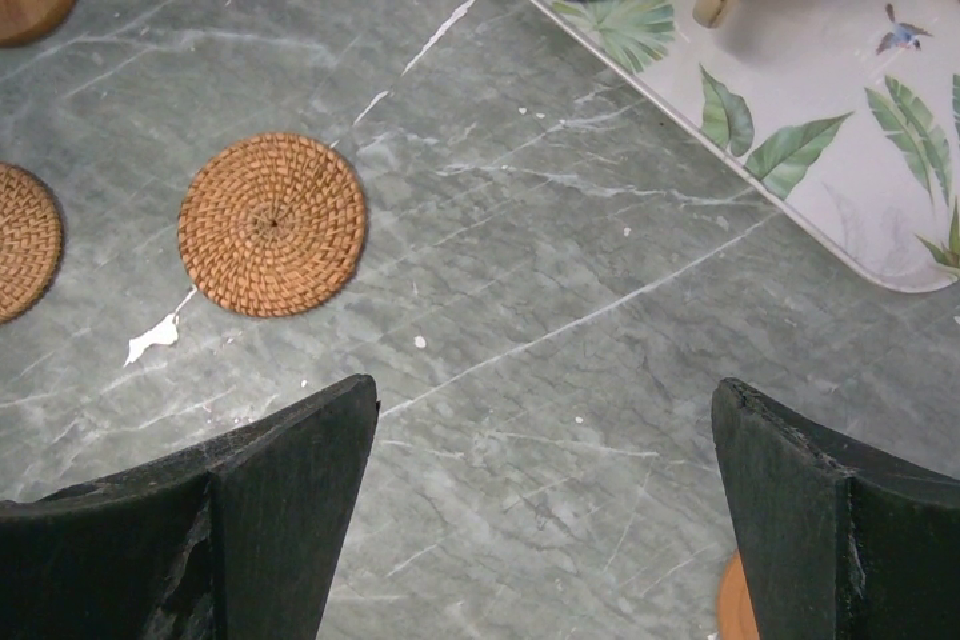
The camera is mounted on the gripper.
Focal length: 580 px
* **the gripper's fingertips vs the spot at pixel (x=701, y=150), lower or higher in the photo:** Lower.
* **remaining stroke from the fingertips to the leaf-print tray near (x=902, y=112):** 22 centimeters.
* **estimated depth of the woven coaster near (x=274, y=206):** 33 centimeters.
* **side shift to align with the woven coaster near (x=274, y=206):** 16 centimeters to the left.
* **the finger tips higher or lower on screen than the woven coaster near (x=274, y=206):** Lower.
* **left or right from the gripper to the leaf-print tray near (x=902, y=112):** Right.
